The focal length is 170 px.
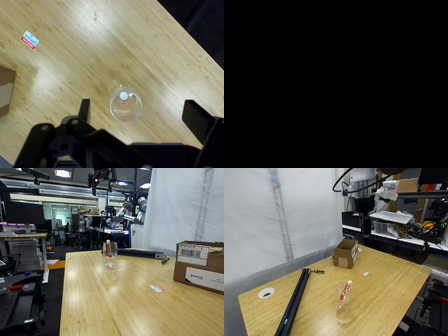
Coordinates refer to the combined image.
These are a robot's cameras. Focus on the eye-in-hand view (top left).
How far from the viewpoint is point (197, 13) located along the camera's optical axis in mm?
1224

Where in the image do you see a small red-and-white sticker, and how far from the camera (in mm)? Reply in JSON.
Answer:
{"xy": [30, 40], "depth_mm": 537}

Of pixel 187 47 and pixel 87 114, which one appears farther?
pixel 187 47

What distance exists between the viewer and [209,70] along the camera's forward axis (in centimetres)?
53.7

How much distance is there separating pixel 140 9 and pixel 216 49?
1.007 m

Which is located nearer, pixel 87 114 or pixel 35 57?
pixel 87 114

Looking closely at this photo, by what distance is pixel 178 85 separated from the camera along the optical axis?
0.549 metres

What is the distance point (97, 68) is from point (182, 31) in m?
0.277

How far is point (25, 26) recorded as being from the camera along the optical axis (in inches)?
20.81

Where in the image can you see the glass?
(125, 115)

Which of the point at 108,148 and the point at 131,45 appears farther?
the point at 131,45

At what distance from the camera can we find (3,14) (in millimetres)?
523

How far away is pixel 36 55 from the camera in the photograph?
54.7 cm

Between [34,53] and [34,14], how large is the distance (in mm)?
119

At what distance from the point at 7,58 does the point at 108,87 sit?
346 millimetres

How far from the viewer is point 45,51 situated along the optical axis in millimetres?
543

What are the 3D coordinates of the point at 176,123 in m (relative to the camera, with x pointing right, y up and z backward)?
(0.212, -0.132, -0.573)

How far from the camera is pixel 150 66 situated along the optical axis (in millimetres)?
540

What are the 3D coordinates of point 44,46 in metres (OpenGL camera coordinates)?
(-0.215, 0.120, -0.540)
